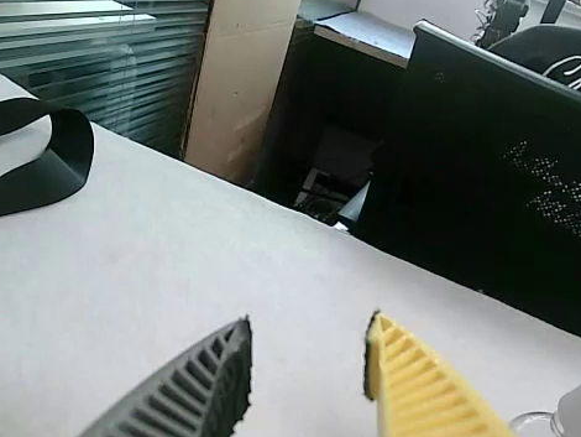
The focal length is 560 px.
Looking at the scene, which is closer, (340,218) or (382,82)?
(340,218)

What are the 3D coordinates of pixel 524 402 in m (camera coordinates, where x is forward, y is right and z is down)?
(0.403, 0.169, 0.133)

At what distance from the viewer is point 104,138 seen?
574 mm

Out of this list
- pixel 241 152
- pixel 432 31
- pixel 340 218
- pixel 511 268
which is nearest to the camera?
pixel 432 31

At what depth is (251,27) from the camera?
1344 mm

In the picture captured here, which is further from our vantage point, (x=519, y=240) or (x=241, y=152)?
(x=241, y=152)

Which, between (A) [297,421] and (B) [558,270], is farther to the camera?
(B) [558,270]

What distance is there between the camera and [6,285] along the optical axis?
357 mm

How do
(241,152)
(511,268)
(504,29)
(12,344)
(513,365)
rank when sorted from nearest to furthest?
(12,344) < (513,365) < (511,268) < (504,29) < (241,152)

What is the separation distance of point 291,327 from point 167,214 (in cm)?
15.7

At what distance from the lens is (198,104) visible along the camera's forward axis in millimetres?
1260

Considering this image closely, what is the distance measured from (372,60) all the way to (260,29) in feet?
1.99

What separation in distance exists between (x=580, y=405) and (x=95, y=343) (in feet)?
0.85

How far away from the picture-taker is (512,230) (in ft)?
2.04

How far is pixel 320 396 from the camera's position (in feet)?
1.16

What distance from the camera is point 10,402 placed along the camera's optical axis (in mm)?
287

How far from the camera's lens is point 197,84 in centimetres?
122.9

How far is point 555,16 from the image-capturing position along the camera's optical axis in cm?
169.0

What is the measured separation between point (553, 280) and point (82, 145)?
523mm

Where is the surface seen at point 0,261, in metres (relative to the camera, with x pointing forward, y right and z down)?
(0.374, -0.192, 0.029)

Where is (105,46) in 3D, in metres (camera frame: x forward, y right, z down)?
(0.954, -0.314, -0.292)

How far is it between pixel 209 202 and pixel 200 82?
76.9cm

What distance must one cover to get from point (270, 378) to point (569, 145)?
0.36m
